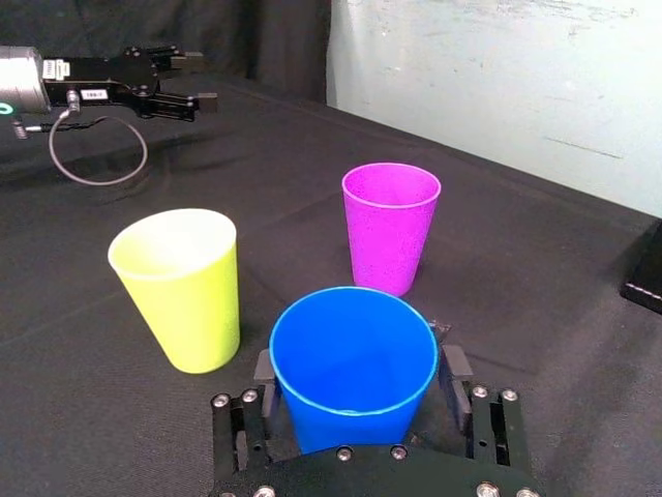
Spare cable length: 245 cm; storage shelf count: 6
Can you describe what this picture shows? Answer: Three colourful cups stand on a dark cloth, with a gripper around the blue one and another robot gripper at the upper left.
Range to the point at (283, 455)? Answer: 20.3 cm.
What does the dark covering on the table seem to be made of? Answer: Black fabric
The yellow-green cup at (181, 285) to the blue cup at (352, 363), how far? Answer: 9.0 cm.
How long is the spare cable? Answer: The spare cable is 245 cm long.
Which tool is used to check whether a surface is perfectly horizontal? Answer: A spirit level
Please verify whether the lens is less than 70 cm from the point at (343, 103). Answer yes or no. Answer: No.
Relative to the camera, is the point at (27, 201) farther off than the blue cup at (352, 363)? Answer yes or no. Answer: Yes.
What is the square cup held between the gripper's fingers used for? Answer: The cup between the gripper's fingers is round, not square, and cups like it are usually used for drinking.
